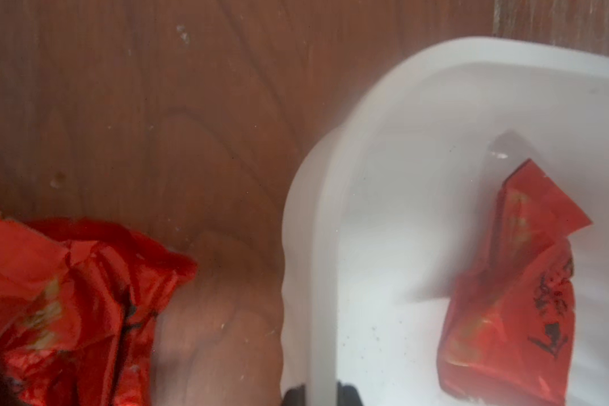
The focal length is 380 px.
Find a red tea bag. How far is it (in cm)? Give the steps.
Position in the image: (507, 334)
Opposite edges: (454, 289), (573, 299)
Size in the image = √((573 − 454)² + (299 − 289)²) = 119 px
True size ≈ 4.9 cm
Depth = focal length × true size ÷ size in the image = 380 × 4.9 ÷ 119 = 15.6 cm
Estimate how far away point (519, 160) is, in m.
0.178
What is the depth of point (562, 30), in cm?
20.0
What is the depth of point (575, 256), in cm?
18.9
